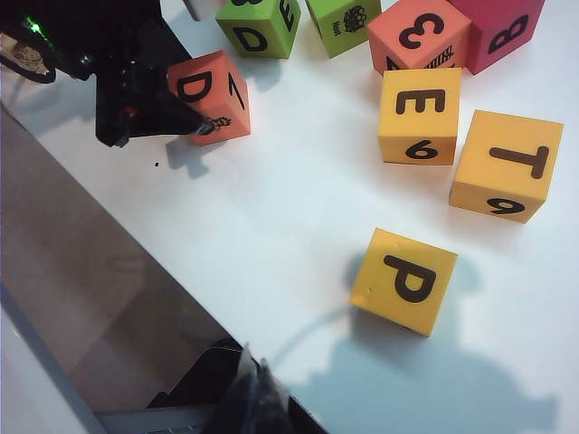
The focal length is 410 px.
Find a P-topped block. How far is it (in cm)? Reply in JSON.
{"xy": [404, 273], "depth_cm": 24.6}
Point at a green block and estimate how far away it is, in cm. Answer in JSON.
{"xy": [260, 29], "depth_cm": 34.2}
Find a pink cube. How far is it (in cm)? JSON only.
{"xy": [503, 23], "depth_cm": 27.9}
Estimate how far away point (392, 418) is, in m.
0.27
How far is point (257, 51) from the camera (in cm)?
37.6
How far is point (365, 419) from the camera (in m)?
0.28
